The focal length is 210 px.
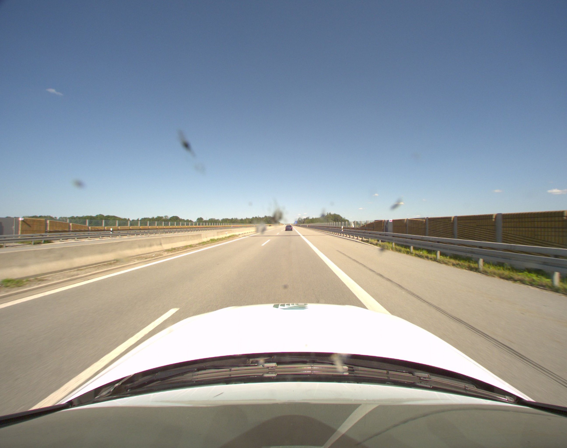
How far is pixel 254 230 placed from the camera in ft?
148

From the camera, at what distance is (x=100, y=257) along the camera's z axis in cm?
849

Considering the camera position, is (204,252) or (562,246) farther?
(204,252)

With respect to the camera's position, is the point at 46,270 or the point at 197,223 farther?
the point at 197,223

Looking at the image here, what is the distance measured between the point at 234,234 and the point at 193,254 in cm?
1705

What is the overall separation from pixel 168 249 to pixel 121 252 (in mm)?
3428

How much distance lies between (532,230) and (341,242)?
36.1ft

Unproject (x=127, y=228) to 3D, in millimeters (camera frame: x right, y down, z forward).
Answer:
(-21976, 769, 29197)

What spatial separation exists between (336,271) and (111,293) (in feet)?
19.6

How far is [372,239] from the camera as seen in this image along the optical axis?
17.4 meters

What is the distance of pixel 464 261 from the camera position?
8.29 meters

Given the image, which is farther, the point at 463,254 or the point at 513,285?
the point at 463,254

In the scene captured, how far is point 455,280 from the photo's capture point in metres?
5.59

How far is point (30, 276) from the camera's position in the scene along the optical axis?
6063 mm

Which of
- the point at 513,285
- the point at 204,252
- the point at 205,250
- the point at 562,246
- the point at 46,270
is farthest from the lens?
the point at 205,250

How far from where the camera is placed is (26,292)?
5.17 m

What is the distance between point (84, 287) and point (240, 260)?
495cm

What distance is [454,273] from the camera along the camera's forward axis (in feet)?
20.9

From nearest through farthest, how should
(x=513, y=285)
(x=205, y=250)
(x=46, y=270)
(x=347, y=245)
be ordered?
(x=513, y=285) → (x=46, y=270) → (x=205, y=250) → (x=347, y=245)

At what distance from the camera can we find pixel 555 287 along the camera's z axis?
15.9 ft

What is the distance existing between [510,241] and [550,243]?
114 centimetres

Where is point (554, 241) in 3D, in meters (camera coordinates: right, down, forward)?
(7.68, 0.52, 6.10)

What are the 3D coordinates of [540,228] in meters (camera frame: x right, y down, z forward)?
(7.70, 0.17, 6.45)
